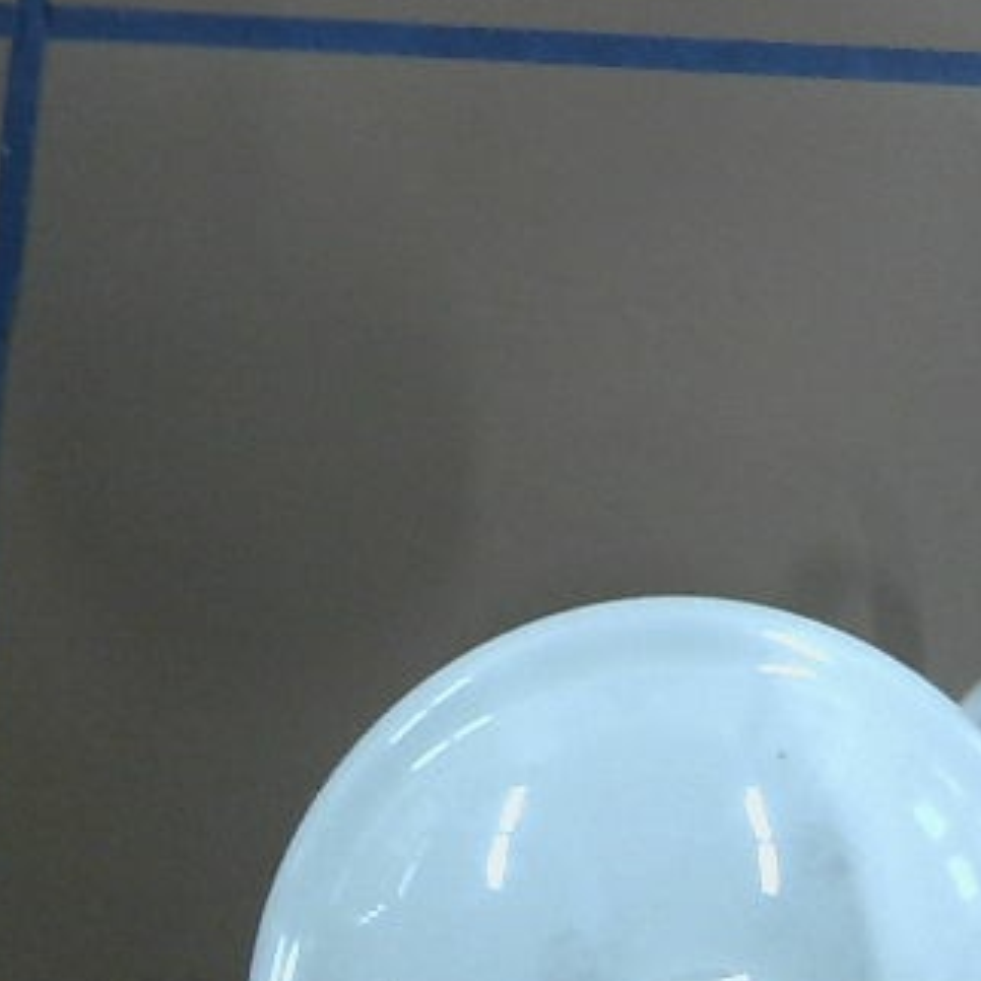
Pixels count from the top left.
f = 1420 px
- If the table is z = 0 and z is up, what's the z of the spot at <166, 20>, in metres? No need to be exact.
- 0.00 meters
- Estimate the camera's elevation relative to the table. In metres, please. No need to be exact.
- 0.37 meters
